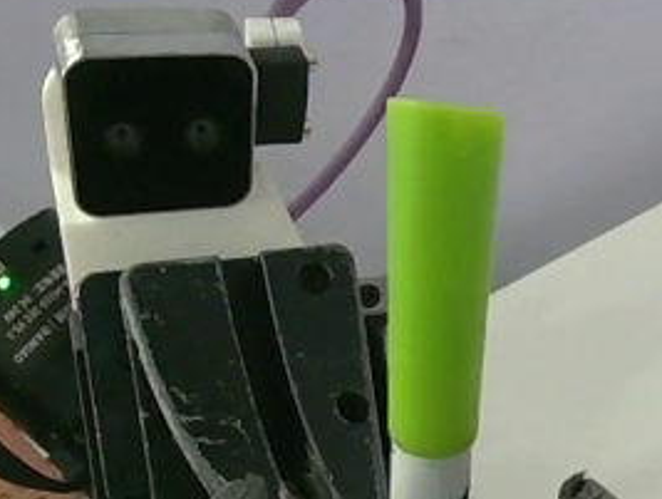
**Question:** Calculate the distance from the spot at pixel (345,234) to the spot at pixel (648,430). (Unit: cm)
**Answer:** 33.8 centimetres

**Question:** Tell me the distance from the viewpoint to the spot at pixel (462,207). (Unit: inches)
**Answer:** 3.8 inches

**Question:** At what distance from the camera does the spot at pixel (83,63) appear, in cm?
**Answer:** 21.4 centimetres

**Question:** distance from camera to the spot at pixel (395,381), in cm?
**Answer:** 10.7 centimetres

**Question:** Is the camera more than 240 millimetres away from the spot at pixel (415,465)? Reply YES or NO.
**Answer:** NO

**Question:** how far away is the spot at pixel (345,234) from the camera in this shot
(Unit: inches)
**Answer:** 32.1 inches

